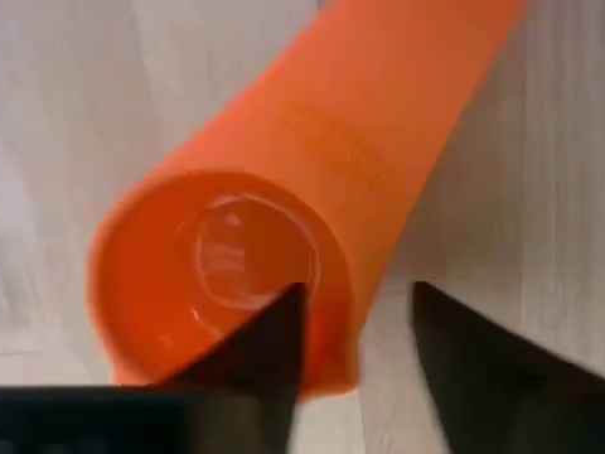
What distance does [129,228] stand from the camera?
98 mm

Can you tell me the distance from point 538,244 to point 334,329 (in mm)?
55

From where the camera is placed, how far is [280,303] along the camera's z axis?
8.9 cm

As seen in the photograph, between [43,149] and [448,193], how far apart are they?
0.363 feet

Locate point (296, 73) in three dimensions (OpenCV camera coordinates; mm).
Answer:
(-1, -33, 88)

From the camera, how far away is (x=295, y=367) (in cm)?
7.7

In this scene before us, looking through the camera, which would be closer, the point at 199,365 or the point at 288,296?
the point at 199,365

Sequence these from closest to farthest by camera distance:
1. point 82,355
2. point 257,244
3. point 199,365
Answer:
point 199,365 → point 257,244 → point 82,355

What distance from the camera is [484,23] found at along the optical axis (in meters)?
0.085

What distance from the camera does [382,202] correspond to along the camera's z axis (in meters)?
0.088

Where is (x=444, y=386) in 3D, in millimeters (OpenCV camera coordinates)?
(30, 33, 83)

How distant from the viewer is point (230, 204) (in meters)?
0.102

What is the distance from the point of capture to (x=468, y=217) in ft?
0.325

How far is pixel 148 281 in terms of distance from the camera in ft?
0.340

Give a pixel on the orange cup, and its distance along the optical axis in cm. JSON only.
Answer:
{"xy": [238, 266], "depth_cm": 10.7}

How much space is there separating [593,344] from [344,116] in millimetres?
88

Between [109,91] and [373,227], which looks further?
[109,91]

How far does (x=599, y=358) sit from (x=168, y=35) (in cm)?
13.8
